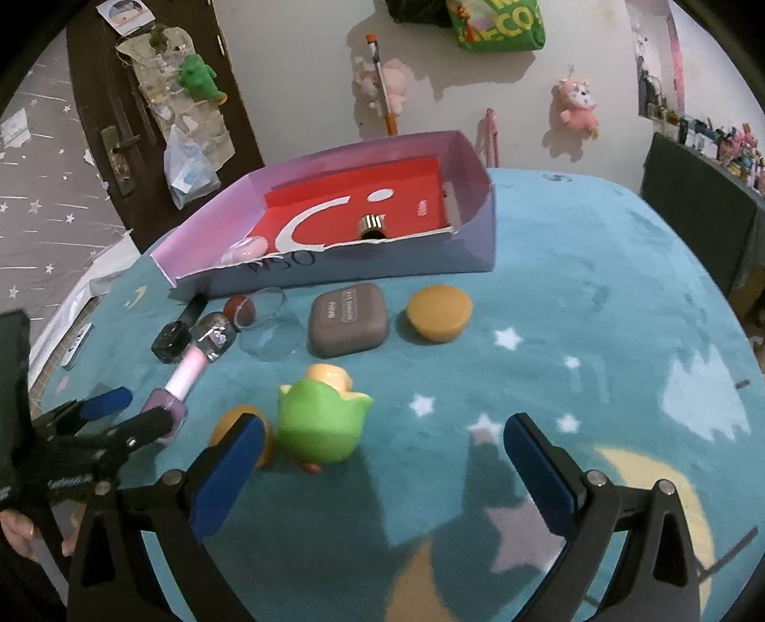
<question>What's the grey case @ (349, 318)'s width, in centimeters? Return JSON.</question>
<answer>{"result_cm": 4.9}</answer>
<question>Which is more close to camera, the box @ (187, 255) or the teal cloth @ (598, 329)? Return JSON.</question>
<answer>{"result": "teal cloth"}</answer>
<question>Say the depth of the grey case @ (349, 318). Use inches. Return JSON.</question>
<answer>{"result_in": 6.8}</answer>
